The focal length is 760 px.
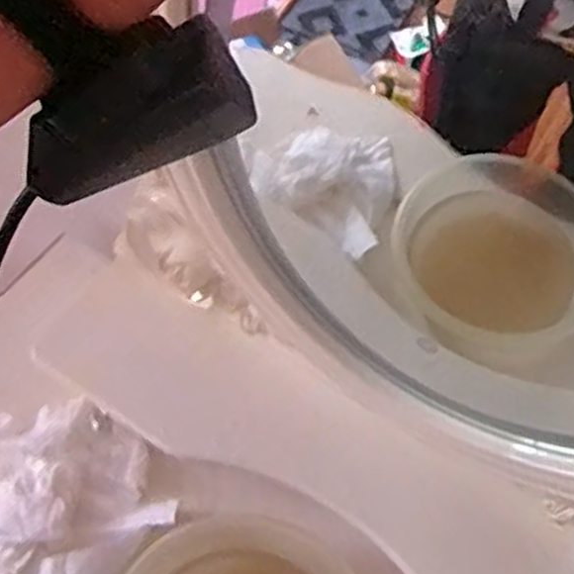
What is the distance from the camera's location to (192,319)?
2.700 feet

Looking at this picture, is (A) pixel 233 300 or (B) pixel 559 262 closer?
(A) pixel 233 300

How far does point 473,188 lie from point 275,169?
254 millimetres

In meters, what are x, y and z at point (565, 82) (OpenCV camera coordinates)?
(0.392, -0.287, 1.078)

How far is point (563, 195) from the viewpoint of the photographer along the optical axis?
2.989 ft

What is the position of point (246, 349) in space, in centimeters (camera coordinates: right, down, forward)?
(-4.3, 6.7, 80.6)

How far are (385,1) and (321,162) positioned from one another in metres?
1.331

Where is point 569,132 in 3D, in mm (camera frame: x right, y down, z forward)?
(402, -220, 1090)

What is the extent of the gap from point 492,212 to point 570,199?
0.302ft

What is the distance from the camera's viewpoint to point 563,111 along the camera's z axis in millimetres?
1086

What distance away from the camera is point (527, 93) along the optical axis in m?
1.105

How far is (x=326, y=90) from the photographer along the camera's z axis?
3.662 feet

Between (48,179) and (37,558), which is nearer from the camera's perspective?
(48,179)

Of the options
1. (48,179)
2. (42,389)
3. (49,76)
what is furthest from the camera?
(42,389)

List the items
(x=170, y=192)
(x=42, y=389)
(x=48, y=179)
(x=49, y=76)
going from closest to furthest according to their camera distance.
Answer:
1. (x=49, y=76)
2. (x=48, y=179)
3. (x=170, y=192)
4. (x=42, y=389)

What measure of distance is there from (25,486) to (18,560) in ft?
0.245

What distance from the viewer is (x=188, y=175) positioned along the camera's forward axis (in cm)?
64.1

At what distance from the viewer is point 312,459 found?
77.0cm

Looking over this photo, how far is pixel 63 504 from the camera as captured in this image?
788 millimetres

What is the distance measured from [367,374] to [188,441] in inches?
8.21

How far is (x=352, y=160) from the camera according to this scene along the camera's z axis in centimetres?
100.1

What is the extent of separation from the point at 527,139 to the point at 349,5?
117.6cm

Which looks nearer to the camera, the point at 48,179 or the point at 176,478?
the point at 48,179
